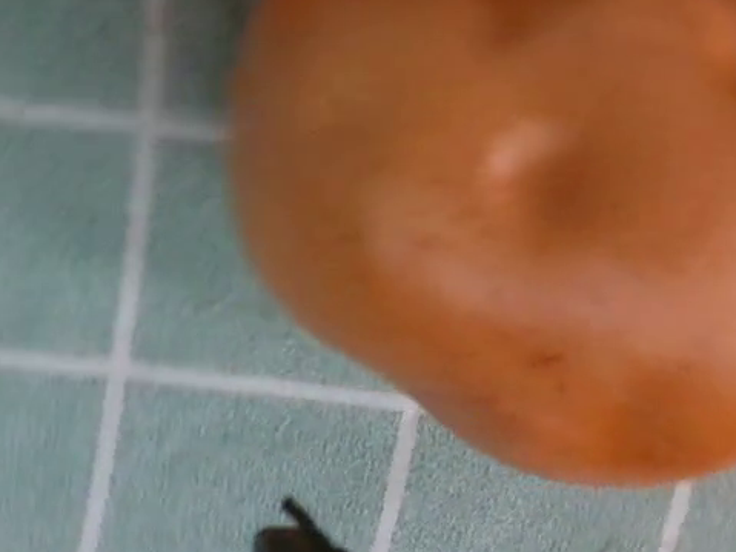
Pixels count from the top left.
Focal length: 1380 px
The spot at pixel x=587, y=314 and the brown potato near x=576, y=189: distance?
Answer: 1.4 centimeters
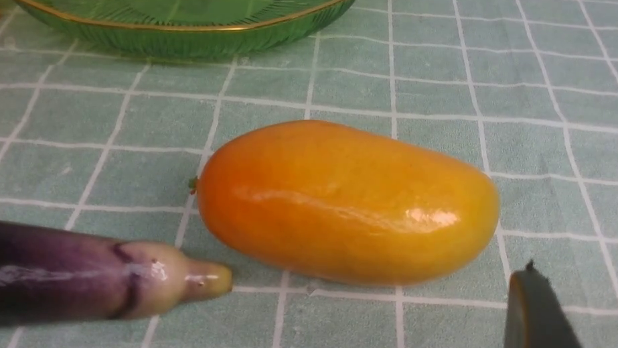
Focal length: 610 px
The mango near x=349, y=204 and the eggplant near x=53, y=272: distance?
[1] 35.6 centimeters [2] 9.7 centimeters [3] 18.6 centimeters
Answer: 2
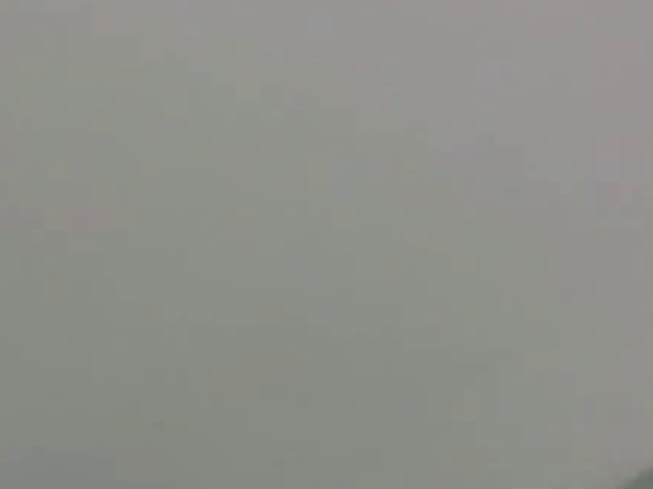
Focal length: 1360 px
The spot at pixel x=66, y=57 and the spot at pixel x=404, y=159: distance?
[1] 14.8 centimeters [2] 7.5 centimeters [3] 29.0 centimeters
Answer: 1
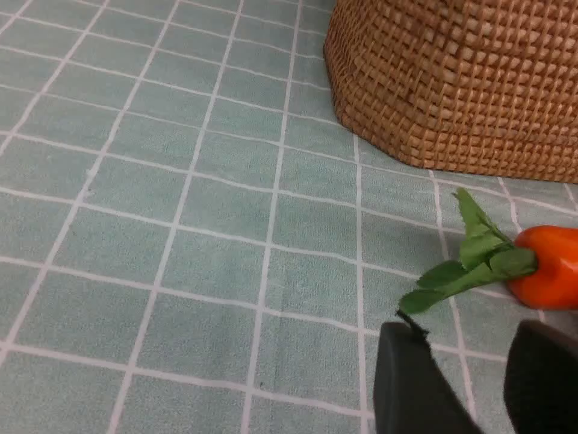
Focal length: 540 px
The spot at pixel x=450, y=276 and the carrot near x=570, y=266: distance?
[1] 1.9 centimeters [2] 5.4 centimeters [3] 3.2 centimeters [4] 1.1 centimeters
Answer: 2
